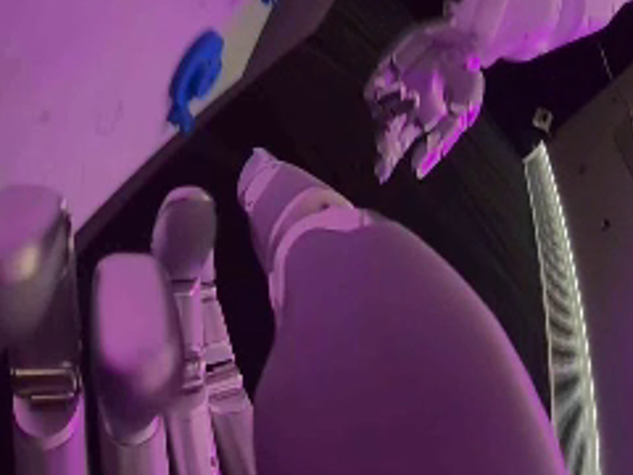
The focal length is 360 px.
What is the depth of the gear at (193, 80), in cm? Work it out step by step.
Actual size: about 8.2 cm
Edge pixels: (171, 126), (218, 31)
Size in the image = sqrt((218 - 171)^2 + (126 - 31)^2) = 106 px
Distance from the camera = focal length * actual size / size in the image = 360 * 8.2 / 106 = 27.8 cm
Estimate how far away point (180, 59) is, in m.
0.262
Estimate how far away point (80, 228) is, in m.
0.283
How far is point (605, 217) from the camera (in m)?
1.553
